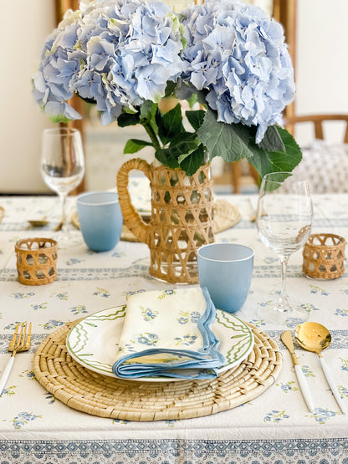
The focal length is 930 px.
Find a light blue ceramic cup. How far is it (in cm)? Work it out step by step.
Position in the image: (226, 273)
Edge pixels: (220, 243), (233, 312)
Span in pixels = √((233 - 220)² + (312 - 243)²) = 70 px
Real span ≈ 11.0 cm
Distance = focal length · real span / span in pixels = 930 · 11.0 / 70 = 146.1 cm
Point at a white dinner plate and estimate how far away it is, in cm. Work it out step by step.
Position in the image: (108, 333)
Edge pixels: (66, 342), (252, 340)
Span in pixels = √((252 - 66)² + (342 - 340)²) = 186 px
Real span ≈ 26.6 cm
Distance = focal length · real span / span in pixels = 930 · 26.6 / 186 = 133.0 cm
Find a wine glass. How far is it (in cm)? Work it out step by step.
Position in the image: (283, 236)
Edge pixels: (283, 172), (283, 323)
Span in pixels = 323 - 172 = 151 px
Real span ≈ 23.2 cm
Distance = focal length · real span / span in pixels = 930 · 23.2 / 151 = 142.9 cm
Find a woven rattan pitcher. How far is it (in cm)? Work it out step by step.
Position in the image: (171, 218)
Edge pixels: (159, 166), (186, 282)
Span in pixels = √((186 - 159)² + (282 - 166)²) = 119 px
Real span ≈ 20.3 cm
Distance = focal length · real span / span in pixels = 930 · 20.3 / 119 = 158.6 cm
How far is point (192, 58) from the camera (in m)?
1.422
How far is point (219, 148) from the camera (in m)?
1.417
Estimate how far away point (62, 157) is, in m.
1.818
